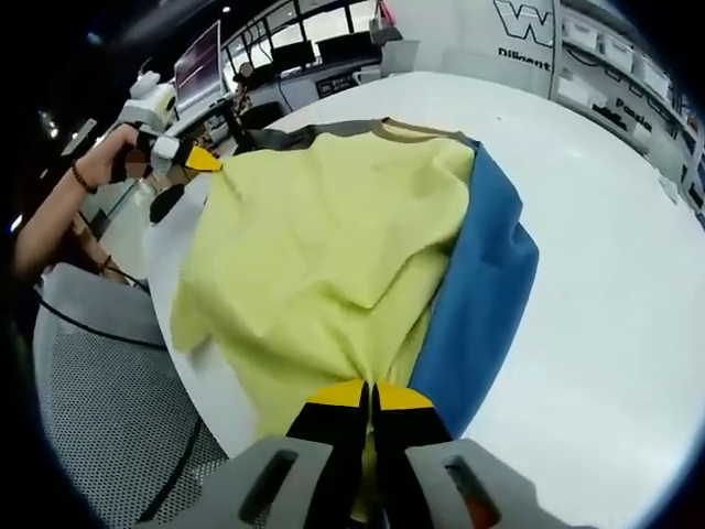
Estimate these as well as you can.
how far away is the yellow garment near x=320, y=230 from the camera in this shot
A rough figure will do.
0.17 m

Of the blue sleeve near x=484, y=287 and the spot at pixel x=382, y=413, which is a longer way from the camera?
the blue sleeve near x=484, y=287

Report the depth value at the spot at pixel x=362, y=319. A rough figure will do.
0.13 m

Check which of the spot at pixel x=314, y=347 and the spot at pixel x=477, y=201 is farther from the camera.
the spot at pixel x=477, y=201

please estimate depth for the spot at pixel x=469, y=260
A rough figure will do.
0.13 m

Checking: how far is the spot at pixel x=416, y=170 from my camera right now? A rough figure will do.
0.20 m

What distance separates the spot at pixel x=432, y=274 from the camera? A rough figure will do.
0.13 m

